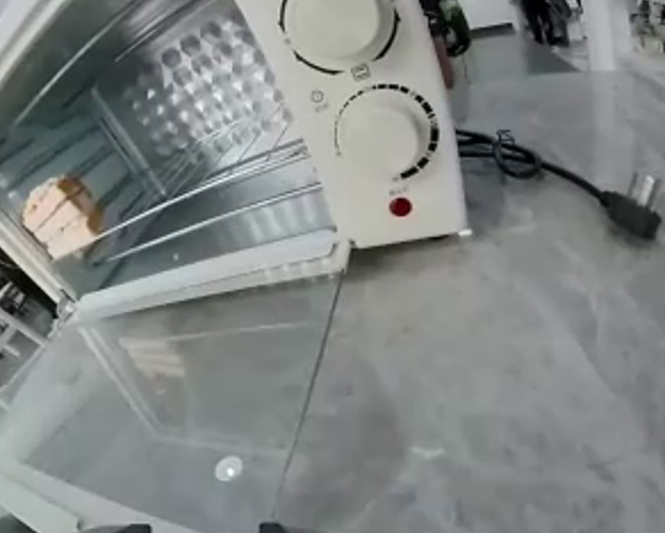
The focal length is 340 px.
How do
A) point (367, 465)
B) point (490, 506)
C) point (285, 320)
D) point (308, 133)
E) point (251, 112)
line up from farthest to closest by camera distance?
point (251, 112), point (285, 320), point (308, 133), point (367, 465), point (490, 506)

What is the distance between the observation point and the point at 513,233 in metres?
0.249

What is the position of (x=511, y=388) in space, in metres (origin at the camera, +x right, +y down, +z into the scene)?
(0.089, 0.053, 0.164)

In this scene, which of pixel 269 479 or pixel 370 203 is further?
pixel 370 203

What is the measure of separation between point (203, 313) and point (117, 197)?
279mm

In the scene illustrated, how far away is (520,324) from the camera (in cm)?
19.1

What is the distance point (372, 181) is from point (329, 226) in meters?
0.056

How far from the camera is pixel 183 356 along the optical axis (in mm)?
238

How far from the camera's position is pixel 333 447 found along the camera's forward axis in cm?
15.8

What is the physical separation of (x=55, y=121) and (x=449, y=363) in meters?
0.483

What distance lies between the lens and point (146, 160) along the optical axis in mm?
460

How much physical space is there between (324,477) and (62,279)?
1.166 feet

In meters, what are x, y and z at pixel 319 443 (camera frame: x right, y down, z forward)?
(-0.002, 0.088, 0.161)

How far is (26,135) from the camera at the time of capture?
296 mm

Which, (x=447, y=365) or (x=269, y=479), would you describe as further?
(x=447, y=365)

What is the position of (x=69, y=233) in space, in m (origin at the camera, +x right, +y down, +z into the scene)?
(-0.249, -0.047, 0.277)

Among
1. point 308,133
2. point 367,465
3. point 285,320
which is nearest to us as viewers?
point 367,465

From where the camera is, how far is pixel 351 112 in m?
0.186

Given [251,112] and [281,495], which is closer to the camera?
[281,495]

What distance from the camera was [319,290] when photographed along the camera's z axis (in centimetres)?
25.4

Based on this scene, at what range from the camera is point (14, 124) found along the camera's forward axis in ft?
0.838

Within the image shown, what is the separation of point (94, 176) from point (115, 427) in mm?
347

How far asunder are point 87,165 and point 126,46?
0.515ft
